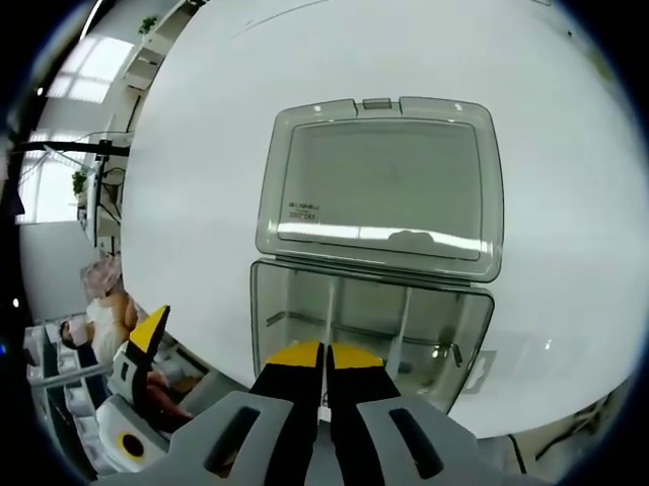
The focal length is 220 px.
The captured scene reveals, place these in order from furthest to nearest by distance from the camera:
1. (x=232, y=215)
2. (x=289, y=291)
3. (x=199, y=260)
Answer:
(x=199, y=260) → (x=232, y=215) → (x=289, y=291)

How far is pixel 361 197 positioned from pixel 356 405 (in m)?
0.116

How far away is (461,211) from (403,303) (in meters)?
0.080

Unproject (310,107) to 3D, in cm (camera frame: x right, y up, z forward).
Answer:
(-1.1, 10.6, 13.8)

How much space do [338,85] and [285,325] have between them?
0.769 feet

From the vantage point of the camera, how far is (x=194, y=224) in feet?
0.799

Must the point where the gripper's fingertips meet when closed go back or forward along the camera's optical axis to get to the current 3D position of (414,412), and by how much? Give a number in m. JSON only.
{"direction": "back", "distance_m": 0.076}

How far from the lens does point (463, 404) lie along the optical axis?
0.430 feet

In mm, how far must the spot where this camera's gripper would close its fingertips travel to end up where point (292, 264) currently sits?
57

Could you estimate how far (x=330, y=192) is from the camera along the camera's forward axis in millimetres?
142

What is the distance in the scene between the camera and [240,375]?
0.234 m

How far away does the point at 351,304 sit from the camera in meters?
0.168

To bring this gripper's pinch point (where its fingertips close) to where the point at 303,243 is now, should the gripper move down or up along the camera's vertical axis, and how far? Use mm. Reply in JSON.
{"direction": "up", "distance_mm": 65}

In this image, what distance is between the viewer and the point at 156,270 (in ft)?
1.008

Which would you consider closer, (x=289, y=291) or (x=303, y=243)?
(x=303, y=243)

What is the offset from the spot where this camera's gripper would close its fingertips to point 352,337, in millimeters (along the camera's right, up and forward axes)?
(19, -15, 44)

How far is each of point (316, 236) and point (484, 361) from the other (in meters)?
0.142

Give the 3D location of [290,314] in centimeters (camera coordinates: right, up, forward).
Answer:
(-3.2, -6.2, 19.1)

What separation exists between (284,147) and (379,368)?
0.157 m

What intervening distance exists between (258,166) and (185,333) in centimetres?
29.3

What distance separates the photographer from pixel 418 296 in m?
0.148

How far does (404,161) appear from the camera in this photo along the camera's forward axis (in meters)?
0.124

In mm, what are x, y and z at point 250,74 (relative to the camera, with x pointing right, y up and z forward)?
(-97, 225, 198)

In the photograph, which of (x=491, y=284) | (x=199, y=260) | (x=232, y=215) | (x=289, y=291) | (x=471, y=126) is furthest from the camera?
(x=199, y=260)

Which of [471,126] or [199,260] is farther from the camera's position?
[199,260]

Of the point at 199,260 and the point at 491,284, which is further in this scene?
the point at 199,260

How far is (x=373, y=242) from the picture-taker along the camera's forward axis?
132 mm
